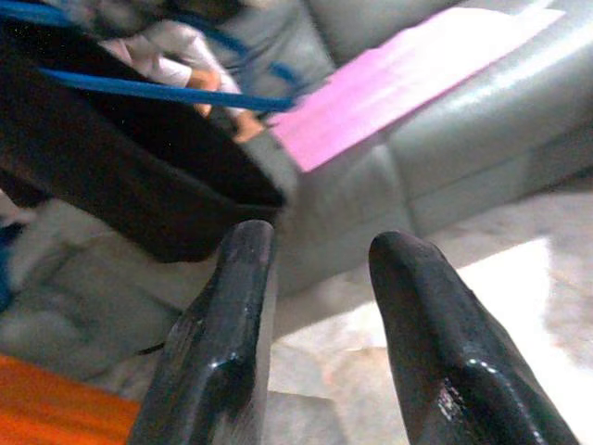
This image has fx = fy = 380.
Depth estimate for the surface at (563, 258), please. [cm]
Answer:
83.0 centimetres
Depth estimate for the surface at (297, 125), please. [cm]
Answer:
92.8 centimetres
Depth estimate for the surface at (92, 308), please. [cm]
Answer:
94.3 centimetres
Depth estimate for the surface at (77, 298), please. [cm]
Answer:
91.6 centimetres
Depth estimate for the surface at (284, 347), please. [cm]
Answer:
98.6 centimetres
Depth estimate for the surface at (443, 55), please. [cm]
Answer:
84.9 centimetres
